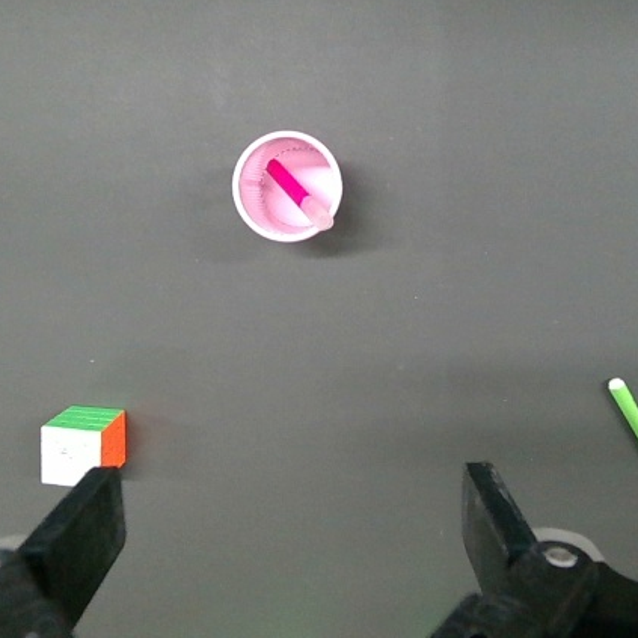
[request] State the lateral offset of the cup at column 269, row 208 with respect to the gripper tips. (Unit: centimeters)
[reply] 4.8 to the left
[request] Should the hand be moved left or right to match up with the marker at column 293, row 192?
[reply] left
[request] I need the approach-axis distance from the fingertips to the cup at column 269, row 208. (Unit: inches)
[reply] 15.0
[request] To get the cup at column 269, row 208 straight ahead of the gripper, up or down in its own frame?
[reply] up
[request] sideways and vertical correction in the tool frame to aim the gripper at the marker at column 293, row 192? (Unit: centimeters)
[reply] 2.3 to the left and 10.9 up
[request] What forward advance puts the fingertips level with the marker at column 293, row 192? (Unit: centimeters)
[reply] 34.4
